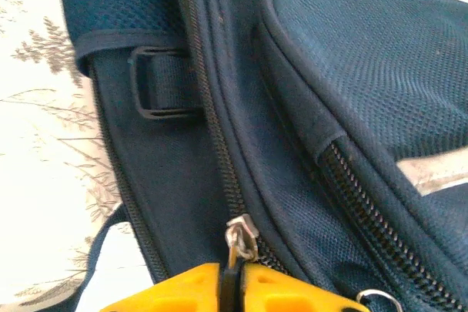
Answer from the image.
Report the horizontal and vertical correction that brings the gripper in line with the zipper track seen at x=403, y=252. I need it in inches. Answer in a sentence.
The sideways and vertical offset from the gripper's axis to the zipper track seen at x=403, y=252 is 2.0 inches right and 0.5 inches up.
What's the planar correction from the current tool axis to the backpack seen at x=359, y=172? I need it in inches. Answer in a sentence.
The in-plane displacement from the gripper axis to the backpack seen at x=359, y=172 amounts to 1.5 inches right and 1.2 inches up.
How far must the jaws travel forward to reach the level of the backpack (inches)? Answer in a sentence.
Ignoring sideways offset, the backpack is ahead of the fingertips along the gripper's axis by 0.4 inches.
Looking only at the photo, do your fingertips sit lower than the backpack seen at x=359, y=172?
Yes.
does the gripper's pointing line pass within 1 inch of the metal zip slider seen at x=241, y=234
Yes
